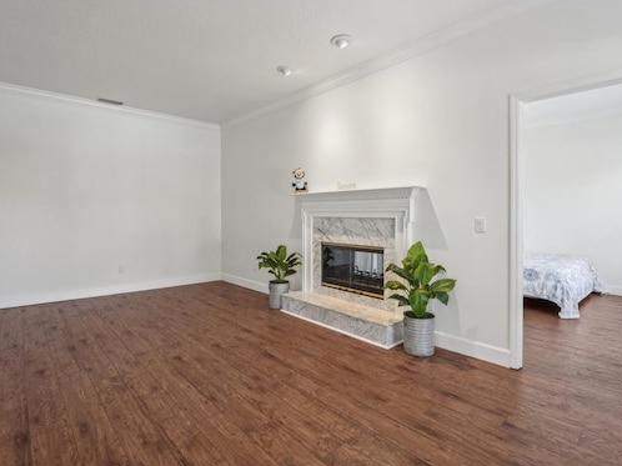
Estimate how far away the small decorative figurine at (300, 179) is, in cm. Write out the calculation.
Opposite edges: (298, 167), (301, 192)
Actual size ≈ 33.1 cm
Size in pixels = sqrt((301 - 298)^2 + (192 - 167)^2) = 25 px
Focal length ≈ 360 px
Distance from the camera = focal length * actual size / size in pixels = 360 * 33.1 / 25 = 476.6 cm
